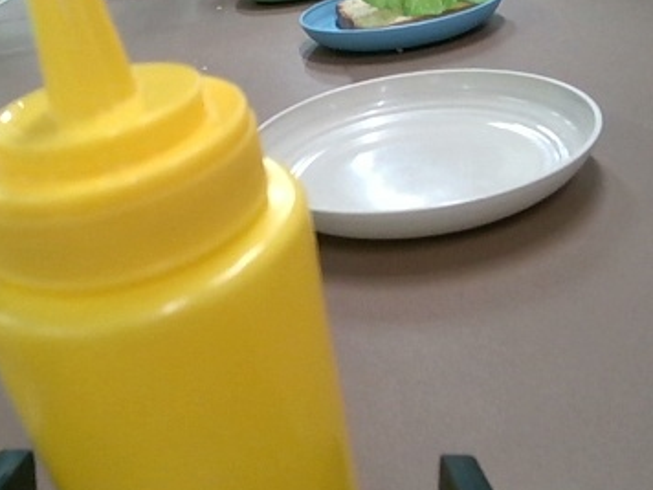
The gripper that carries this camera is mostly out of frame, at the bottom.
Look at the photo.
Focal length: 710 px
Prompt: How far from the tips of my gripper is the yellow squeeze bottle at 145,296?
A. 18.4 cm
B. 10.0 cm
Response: B. 10.0 cm

